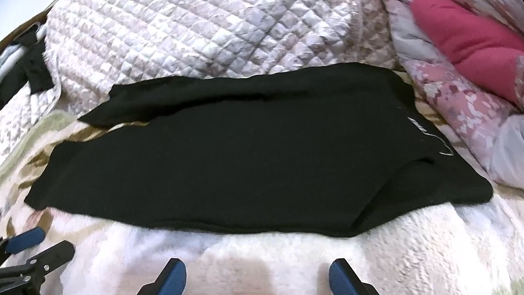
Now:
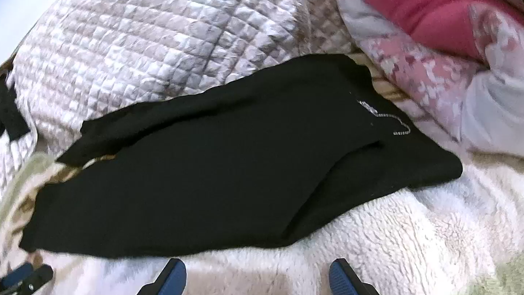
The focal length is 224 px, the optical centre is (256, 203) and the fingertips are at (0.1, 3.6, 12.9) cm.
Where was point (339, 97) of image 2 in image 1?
[391, 109]
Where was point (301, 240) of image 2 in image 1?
[361, 233]
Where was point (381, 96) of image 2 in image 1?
[423, 117]
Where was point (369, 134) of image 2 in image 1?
[421, 148]
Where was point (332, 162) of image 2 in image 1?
[395, 166]
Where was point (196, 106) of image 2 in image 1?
[244, 89]
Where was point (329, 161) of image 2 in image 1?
[393, 165]
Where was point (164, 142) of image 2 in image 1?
[210, 117]
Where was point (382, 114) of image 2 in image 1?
[429, 133]
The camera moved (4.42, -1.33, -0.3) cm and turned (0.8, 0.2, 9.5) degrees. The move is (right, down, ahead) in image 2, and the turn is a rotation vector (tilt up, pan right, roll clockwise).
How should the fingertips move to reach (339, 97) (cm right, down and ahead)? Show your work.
In image 1: (391, 109)
Lens distortion: too large to triangulate
Depth by eye ≈ 20.6 cm
Right of the camera ≈ 8.7 cm
Down from the camera ≈ -11.2 cm
From the fingertips = (right, down, depth) - fingertips = (8.7, -11.2, 20.6) - (0.1, 3.6, 12.9) = (8.6, -14.8, 7.7) cm
Is that point where the fingertips would close? no
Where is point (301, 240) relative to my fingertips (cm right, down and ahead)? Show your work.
In image 1: (361, 233)
Lens distortion: too large to triangulate
Depth by eye ≈ 13.9 cm
Right of the camera = (x - centre x) * depth / focal length = (301 - 256) * 13.9 / 224 = 2.8 cm
Down from the camera = (y - centre y) * depth / focal length = (240 - 203) * 13.9 / 224 = 2.3 cm
From the fingertips = (right, down, depth) - fingertips = (2.8, 2.3, 13.9) - (0.1, 3.6, 12.9) = (2.7, -1.3, 1.0) cm
Is that point where the fingertips would close? maybe
